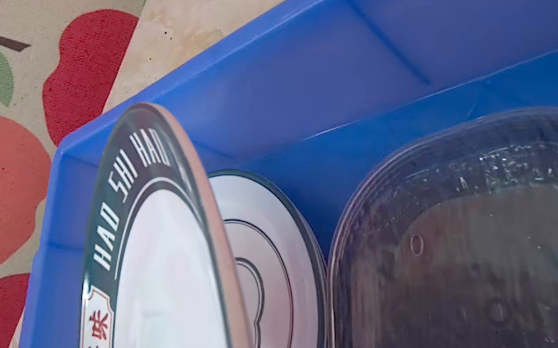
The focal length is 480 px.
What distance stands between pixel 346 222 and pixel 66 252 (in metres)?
0.208

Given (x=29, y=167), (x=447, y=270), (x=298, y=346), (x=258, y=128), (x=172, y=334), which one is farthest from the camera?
(x=29, y=167)

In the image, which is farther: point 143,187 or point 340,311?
point 340,311

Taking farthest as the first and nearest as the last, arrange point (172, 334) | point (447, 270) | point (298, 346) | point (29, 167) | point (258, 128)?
point (29, 167), point (258, 128), point (298, 346), point (447, 270), point (172, 334)

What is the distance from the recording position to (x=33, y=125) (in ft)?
1.836

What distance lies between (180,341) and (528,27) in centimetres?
18.7

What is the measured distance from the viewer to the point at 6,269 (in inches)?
23.13

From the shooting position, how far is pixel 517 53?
0.226 metres

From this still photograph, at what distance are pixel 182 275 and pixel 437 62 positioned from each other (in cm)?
15.6

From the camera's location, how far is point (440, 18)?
20.8 cm

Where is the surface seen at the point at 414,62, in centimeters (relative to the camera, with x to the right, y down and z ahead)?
(6.5, -5.0, 23.5)

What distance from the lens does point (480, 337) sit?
0.652ft

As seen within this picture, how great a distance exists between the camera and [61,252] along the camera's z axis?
0.330 m

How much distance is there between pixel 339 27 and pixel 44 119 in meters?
0.470

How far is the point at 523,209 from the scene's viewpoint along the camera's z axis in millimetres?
196

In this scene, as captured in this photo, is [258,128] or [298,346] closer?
[298,346]

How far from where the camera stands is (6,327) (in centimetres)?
60.9

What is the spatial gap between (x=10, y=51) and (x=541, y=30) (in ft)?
1.712

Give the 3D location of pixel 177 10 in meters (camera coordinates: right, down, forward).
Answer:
(-0.104, -0.156, 0.483)

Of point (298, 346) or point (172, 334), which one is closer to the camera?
point (172, 334)

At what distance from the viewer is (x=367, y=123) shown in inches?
11.16

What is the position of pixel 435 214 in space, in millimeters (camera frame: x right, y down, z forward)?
(72, 18, 222)

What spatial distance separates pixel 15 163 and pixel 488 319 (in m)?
0.545
